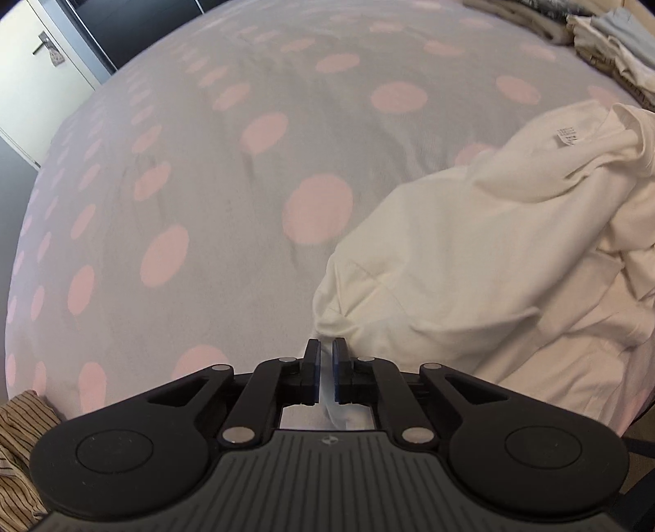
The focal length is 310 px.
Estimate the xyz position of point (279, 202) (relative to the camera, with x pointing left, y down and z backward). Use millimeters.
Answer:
(45, -67, -286)

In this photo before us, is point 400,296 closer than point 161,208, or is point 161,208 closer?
point 400,296

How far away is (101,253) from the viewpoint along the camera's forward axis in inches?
13.63

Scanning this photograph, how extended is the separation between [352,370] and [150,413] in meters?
0.068

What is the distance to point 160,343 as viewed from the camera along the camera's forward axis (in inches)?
10.32

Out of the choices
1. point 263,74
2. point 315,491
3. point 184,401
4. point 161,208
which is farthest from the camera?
point 263,74

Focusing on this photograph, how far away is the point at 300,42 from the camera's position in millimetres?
475

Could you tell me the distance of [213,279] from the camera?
27.1 cm

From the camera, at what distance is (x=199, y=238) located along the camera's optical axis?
297mm

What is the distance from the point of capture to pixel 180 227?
314 mm

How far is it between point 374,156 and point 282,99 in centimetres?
18.4

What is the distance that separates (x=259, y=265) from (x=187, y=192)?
0.162 metres

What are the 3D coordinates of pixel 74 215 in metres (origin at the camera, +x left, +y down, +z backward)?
(0.485, -0.111, -0.434)

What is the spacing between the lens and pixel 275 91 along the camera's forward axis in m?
0.384

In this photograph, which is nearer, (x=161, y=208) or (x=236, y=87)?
(x=161, y=208)

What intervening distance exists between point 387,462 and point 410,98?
37.3 cm

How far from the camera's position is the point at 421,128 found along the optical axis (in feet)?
0.950

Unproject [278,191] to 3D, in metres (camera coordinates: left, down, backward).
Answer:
(0.048, -0.081, -0.293)

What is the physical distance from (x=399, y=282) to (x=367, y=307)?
22mm

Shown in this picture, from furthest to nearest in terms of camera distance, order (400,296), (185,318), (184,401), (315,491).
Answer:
(185,318)
(400,296)
(184,401)
(315,491)

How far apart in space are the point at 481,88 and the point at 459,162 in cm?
15.5

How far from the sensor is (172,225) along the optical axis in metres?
0.320

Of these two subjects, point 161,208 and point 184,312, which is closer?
point 184,312
